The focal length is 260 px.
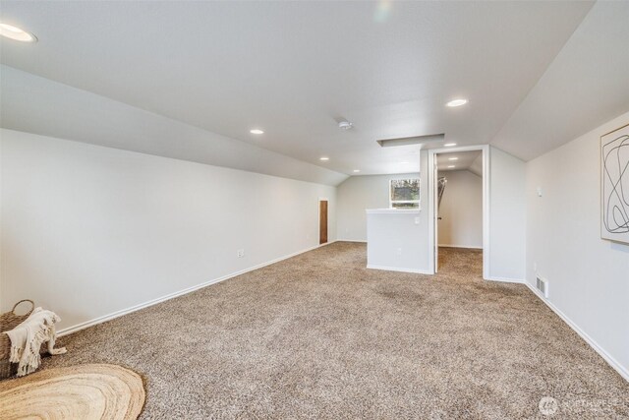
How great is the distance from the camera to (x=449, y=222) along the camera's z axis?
7555mm

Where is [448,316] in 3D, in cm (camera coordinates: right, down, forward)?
(157, 124, 298)

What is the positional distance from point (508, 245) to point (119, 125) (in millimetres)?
5746

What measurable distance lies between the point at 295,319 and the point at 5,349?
2.38 metres

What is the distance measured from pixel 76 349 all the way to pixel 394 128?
4.11m

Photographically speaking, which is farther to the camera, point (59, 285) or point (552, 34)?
point (59, 285)

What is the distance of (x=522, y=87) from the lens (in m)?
2.11

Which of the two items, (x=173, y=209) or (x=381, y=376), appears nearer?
(x=381, y=376)

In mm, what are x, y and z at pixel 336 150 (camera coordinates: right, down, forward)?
(394, -1068, 4551)

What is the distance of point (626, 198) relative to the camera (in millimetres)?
1840

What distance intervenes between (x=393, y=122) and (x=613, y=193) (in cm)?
197

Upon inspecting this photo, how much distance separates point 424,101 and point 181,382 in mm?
3137

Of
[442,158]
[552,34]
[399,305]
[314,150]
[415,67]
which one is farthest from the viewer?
[442,158]

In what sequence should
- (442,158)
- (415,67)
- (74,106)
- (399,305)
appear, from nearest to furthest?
(415,67)
(74,106)
(399,305)
(442,158)

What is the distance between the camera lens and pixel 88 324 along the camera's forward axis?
282cm

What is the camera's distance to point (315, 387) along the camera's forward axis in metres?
1.83

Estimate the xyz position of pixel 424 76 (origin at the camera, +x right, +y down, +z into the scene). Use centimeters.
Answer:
(84, -102, 195)

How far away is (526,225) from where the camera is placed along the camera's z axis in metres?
4.13

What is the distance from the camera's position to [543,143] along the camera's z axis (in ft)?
10.2

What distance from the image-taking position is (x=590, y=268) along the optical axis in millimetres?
2352

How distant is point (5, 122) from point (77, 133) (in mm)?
474

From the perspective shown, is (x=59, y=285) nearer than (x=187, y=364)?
No

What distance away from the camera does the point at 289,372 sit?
200 cm
